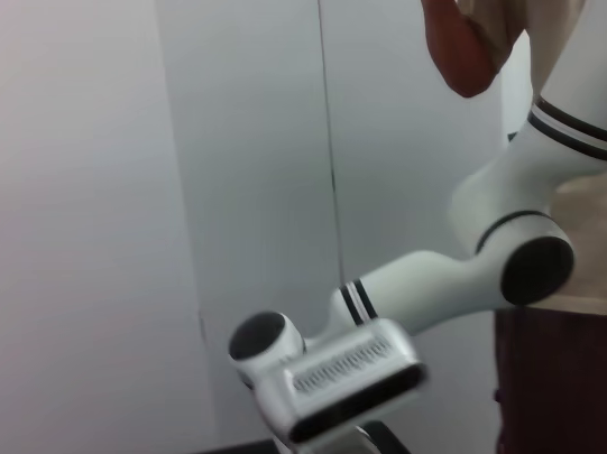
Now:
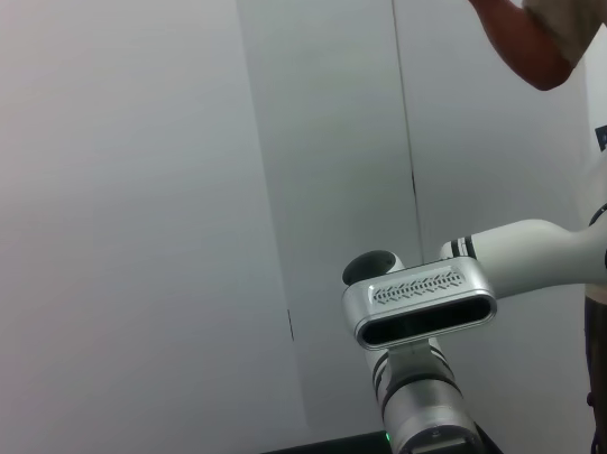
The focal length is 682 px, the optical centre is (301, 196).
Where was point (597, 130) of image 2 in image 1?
[509, 136]
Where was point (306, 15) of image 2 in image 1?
[230, 8]
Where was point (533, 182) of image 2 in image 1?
[449, 183]
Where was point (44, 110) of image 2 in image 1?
out of view
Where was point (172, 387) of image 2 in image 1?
[77, 392]
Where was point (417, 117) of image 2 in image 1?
[339, 116]
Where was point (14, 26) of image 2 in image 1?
out of view
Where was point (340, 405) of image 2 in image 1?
[256, 403]
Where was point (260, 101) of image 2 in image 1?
[181, 94]
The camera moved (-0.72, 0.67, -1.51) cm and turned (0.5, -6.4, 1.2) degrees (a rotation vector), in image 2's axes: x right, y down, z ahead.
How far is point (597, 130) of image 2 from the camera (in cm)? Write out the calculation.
Match in image 1: (509, 136)
Lens distortion: small
With the camera's turn undone = (509, 136) rotated by (-0.5, 6.4, -1.2) degrees = (594, 134)
Disparity in y = 134 - 130 = 4 px, too small to triangulate
Depth ≈ 155.9 cm
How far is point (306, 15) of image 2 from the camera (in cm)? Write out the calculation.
Match in image 1: (230, 8)
Lens distortion: small
With the camera's turn undone = (230, 8) rotated by (-0.5, 6.4, -1.2) degrees = (303, 16)
Disparity in x = 303 - 306 = -3 px, too small to triangulate
Depth ≈ 139.4 cm
